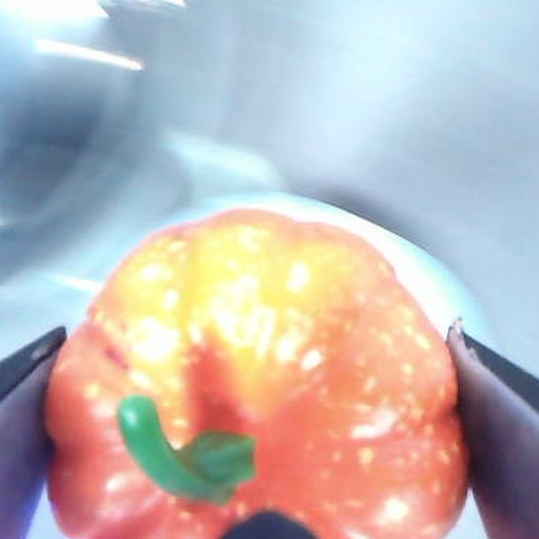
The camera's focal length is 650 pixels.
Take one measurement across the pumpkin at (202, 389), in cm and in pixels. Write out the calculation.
True size ≈ 7.0 cm
Edge pixels: (48, 389), (456, 389)
Size in the image = 456 − 48 = 408 px
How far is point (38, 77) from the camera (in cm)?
33.9
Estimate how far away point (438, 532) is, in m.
0.102
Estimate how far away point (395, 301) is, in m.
0.113
